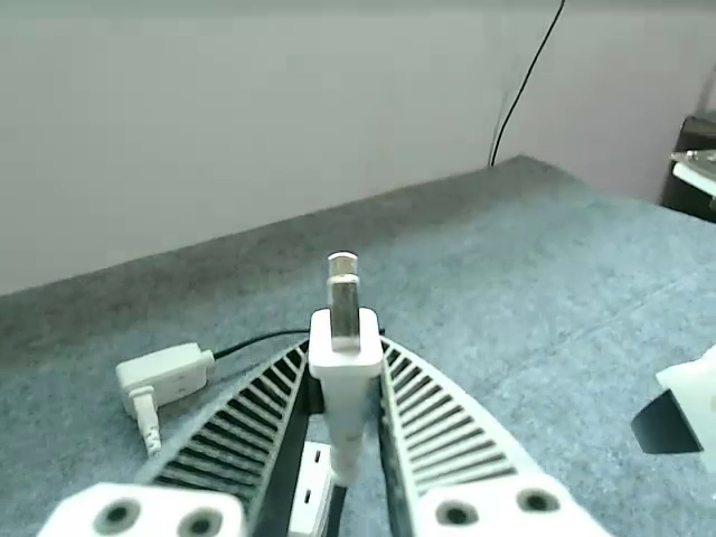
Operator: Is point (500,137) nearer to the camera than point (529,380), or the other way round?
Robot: Point (529,380).
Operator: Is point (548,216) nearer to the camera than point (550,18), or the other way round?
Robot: Point (548,216).
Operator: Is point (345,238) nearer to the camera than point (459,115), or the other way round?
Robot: Point (345,238).
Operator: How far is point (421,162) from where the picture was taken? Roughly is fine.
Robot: 26 inches.
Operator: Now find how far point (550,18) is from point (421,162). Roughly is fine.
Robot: 11 inches.
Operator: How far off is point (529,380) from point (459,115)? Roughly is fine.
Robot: 17 inches.
